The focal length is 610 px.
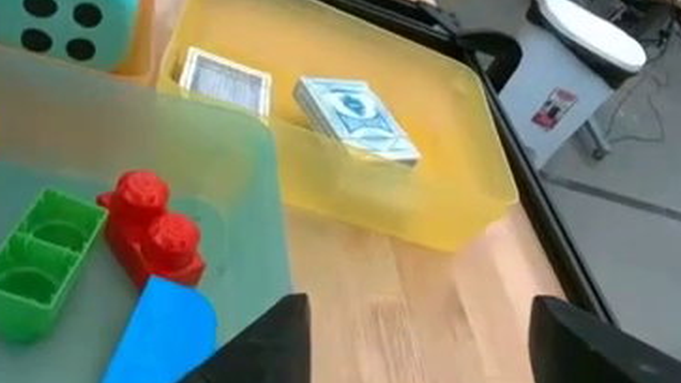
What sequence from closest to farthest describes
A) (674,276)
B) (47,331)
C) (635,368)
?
(635,368)
(47,331)
(674,276)

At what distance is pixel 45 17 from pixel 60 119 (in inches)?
3.17

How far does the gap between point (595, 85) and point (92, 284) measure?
6.757ft

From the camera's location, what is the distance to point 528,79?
6.842 feet

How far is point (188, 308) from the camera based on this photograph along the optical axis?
0.283m

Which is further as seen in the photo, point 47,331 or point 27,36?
point 27,36

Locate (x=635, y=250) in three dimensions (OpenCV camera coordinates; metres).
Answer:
(1.157, 0.232, 2.320)

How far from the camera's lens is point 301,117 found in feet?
1.568

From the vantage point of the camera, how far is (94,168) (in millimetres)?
352

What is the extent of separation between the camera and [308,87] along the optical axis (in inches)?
18.09

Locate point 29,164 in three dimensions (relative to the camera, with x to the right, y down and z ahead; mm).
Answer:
(-170, -14, 342)

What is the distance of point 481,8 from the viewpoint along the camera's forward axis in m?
3.332

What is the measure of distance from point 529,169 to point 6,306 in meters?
0.450

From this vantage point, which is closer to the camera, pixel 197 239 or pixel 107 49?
pixel 197 239

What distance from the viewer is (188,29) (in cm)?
46.7

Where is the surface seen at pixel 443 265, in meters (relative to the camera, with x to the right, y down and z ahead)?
(0.076, 0.054, 0.439)

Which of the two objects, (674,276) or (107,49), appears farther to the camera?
(674,276)

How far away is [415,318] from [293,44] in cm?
26.1

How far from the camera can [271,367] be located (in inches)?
2.96

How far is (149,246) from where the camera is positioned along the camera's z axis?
12.16 inches

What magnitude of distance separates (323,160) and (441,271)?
12.3cm

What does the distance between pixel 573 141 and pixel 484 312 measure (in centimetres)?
258.5

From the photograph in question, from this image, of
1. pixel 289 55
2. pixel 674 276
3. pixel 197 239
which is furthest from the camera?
pixel 674 276
